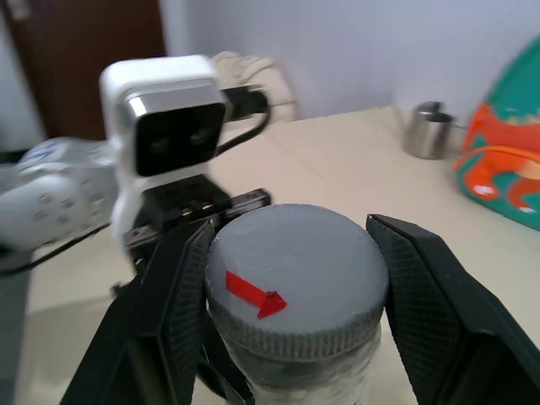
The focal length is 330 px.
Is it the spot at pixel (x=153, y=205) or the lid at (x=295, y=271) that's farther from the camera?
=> The spot at pixel (x=153, y=205), by depth.
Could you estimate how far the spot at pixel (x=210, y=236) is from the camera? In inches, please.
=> Maybe 3.8 inches.
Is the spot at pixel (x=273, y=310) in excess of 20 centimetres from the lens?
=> No
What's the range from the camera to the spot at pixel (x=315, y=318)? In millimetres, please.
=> About 72 millimetres from the camera.
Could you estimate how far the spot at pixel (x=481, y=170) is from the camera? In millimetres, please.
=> Close to 450 millimetres.
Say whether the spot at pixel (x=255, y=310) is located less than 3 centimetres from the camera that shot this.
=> No
